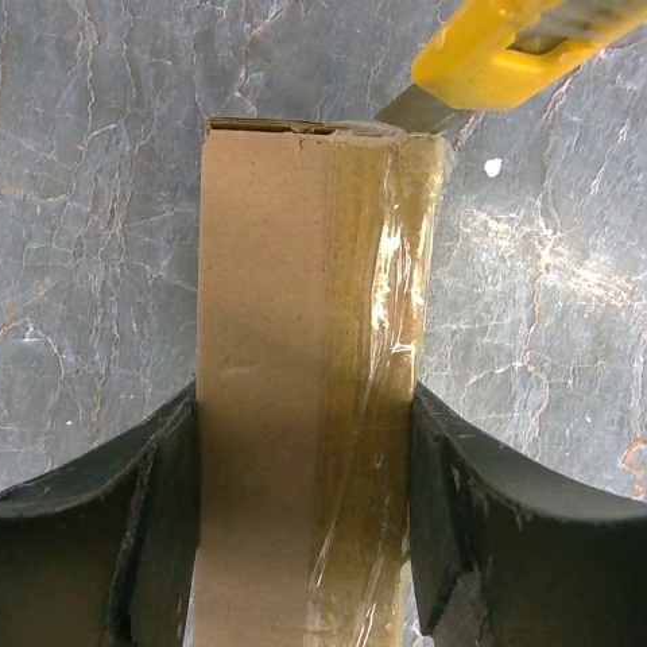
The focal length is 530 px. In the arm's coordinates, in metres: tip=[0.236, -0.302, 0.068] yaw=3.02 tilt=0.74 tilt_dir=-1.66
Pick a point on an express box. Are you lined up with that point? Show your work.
Express box: pixel (297, 365)
Where the gripper would land, going straight down: (303, 393)
Offset right in the picture ≈ -0.001 m
Offset up in the picture ≈ 0.014 m
Picture right, in the arm's axes = (cos(yaw), sin(yaw)) = (cos(3.02), sin(3.02)) = (-0.993, 0.121)
Picture up, in the arm's axes = (-sin(yaw), cos(yaw)) = (-0.121, -0.993)
Move = offset right * picture right + offset up * picture up = -0.001 * (-0.993, 0.121) + 0.014 * (-0.121, -0.993) = (-0.001, -0.014) m
Target = tip + move = (0.236, -0.302) + (-0.001, -0.014) = (0.235, -0.316) m
Length of the move = sqrt((-0.001)^2 + (-0.014)^2) = 0.014 m
Lined up (within 0.02 m)? 0.014 < 0.02, so yes
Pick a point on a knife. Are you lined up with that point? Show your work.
Knife: pixel (506, 55)
Where the gripper would land, going straight down: (303, 393)
Offset right in the picture ≈ 0.033 m
Offset up in the picture ≈ 0.069 m
Picture right, in the arm's axes = (cos(yaw), sin(yaw)) = (cos(3.02), sin(3.02)) = (-0.993, 0.121)
Picture up, in the arm's axes = (-sin(yaw), cos(yaw)) = (-0.121, -0.993)
Move = offset right * picture right + offset up * picture up = 0.033 * (-0.993, 0.121) + 0.069 * (-0.121, -0.993) = (-0.041, -0.065) m
Target = tip + move = (0.236, -0.302) + (-0.041, -0.065) = (0.195, -0.367) m
Length of the move = sqrt((-0.041)^2 + (-0.065)^2) = 0.077 m
Lined up (within 0.02 m)? 0.077 >= 0.02, so no
